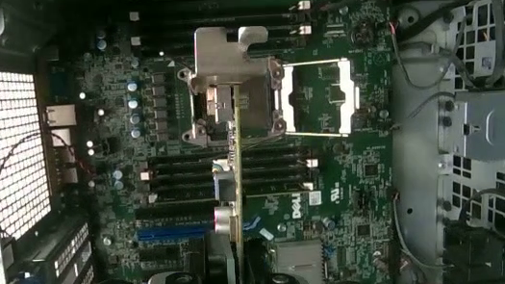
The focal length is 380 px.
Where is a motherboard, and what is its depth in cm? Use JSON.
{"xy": [314, 133], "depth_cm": 31.4}
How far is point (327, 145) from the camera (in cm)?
35.0
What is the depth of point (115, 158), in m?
0.35
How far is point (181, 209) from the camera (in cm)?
35.1
